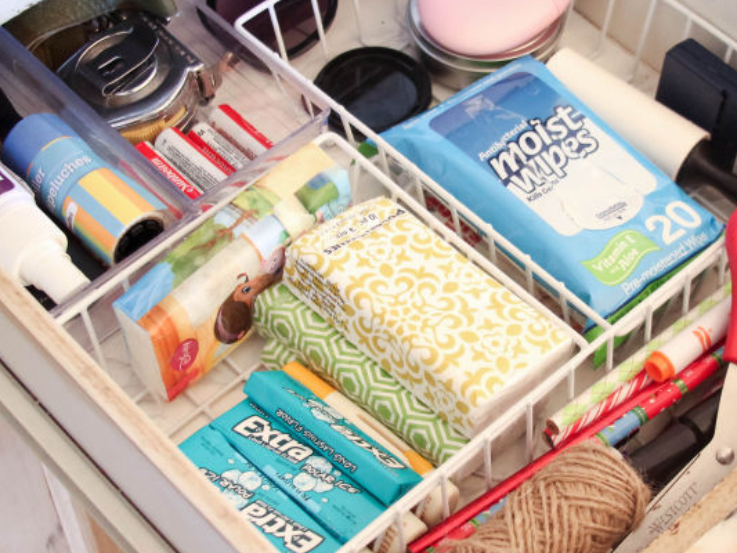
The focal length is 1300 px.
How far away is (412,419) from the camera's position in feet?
2.14

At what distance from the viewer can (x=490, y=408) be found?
623 millimetres

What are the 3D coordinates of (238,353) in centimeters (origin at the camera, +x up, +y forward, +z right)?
(-4, 72, -7)

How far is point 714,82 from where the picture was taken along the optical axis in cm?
73

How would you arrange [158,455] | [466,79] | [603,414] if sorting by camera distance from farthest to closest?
[466,79] → [603,414] → [158,455]

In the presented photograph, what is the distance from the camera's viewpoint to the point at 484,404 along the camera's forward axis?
24.3 inches

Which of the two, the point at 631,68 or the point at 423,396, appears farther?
the point at 631,68

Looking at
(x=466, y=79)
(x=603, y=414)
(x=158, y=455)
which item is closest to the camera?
(x=158, y=455)

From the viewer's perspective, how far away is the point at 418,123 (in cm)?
73

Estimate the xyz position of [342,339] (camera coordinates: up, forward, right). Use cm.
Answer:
(-3, 67, -1)

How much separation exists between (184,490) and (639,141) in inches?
14.0

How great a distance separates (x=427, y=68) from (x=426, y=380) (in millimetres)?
264

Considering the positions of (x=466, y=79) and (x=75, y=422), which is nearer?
(x=75, y=422)

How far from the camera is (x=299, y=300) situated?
2.25 feet

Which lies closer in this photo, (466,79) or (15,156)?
(15,156)

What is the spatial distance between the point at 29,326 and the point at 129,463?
73 millimetres

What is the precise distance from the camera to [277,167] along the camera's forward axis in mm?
693

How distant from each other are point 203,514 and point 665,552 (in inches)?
7.5

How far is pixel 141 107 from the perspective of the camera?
0.74 metres

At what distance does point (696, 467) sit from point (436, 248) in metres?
0.17

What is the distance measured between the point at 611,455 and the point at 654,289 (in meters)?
0.13

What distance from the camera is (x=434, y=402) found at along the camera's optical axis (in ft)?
2.11

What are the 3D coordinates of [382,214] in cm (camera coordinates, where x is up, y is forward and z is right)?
(3, 68, 1)
